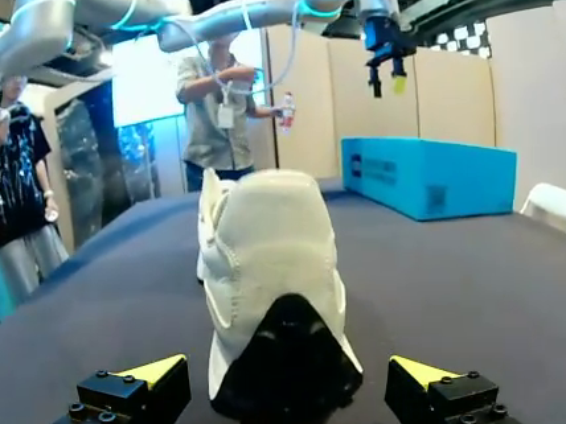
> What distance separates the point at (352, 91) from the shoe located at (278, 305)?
2.49 m
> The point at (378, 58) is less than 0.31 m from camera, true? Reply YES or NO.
NO
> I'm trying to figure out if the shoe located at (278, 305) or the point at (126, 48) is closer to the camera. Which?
the shoe located at (278, 305)
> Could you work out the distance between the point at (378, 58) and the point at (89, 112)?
2.36 m
